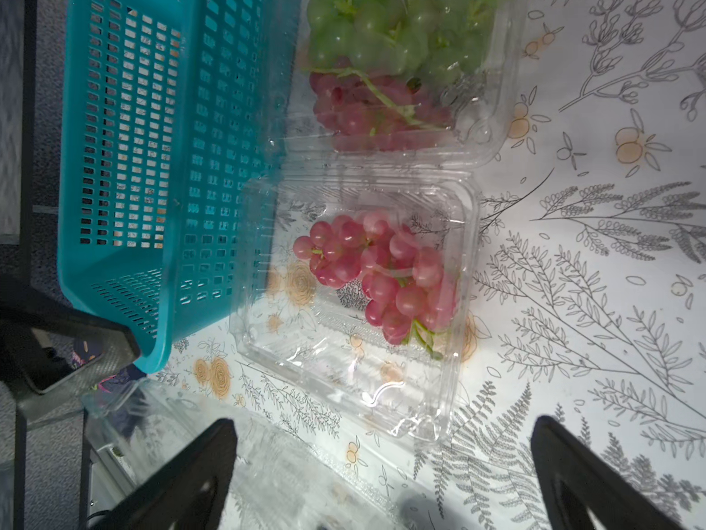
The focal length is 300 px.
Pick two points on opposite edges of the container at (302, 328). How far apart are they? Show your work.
Physical size ~ 18.8 cm
Edge pixels: (341, 410), (365, 172)
Size in the image = sqrt((365 - 341)**2 + (410 - 172)**2) = 239 px
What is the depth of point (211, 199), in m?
0.233
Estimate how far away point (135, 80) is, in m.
0.360
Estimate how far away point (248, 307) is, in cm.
32.2
